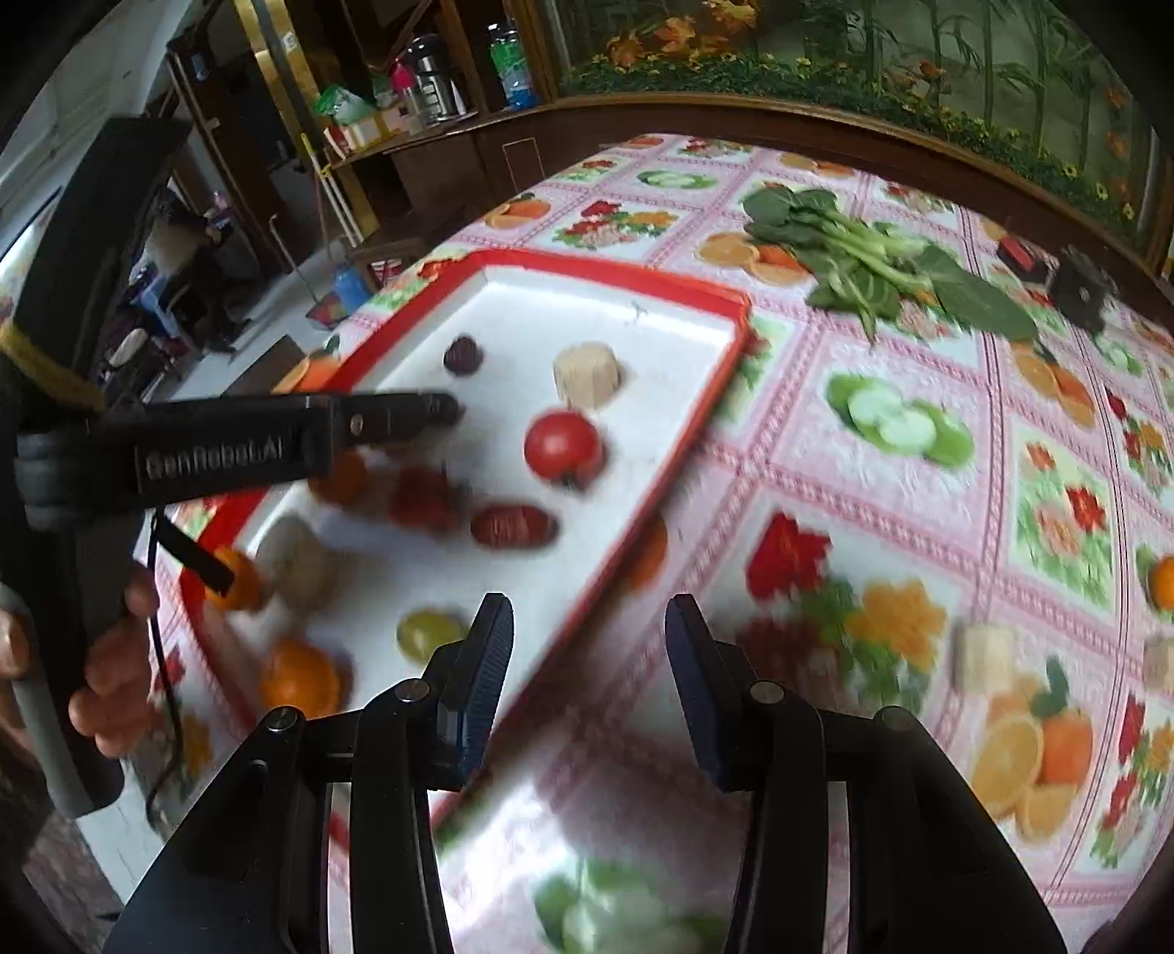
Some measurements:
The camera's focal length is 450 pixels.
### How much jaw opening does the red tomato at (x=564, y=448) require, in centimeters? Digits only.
3.3

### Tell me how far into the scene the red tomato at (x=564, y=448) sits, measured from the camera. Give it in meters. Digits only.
0.176

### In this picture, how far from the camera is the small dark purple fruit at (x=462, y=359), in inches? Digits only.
9.4

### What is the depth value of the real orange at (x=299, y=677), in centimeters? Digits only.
13.6

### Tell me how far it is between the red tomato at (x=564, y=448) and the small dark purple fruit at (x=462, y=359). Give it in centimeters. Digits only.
10.3

